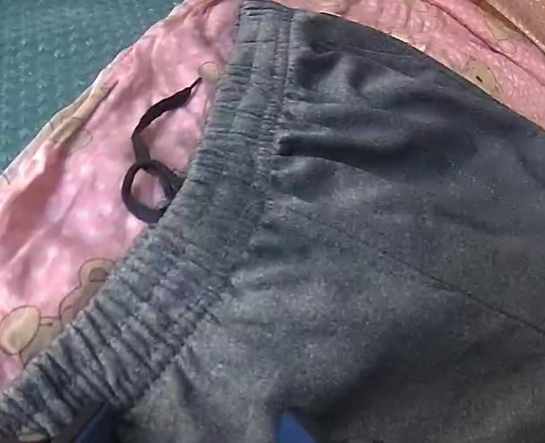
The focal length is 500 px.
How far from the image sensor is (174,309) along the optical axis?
168 millimetres

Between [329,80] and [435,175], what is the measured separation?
84mm

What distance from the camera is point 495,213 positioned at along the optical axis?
0.300 metres

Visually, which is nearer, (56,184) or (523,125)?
(56,184)

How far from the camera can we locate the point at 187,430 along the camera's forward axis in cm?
14.4

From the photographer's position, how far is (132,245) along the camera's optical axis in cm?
19.1

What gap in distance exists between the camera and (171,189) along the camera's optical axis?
20.8cm

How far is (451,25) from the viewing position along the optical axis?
0.475m

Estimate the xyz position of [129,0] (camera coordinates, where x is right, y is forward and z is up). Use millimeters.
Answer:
(-96, 327, 164)

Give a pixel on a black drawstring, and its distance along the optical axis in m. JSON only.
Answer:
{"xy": [152, 163], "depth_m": 0.213}

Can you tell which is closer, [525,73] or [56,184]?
[56,184]

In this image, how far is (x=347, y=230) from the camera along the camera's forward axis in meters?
0.213

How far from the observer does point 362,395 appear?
17.4cm

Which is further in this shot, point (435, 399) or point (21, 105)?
point (21, 105)

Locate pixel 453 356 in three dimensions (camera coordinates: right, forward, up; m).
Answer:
(0.079, 0.198, -0.054)

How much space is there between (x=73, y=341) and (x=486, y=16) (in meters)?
0.504

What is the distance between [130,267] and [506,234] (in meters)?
0.221

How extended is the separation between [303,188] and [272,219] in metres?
0.028

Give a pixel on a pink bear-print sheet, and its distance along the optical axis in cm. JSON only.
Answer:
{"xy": [58, 223], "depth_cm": 18.7}
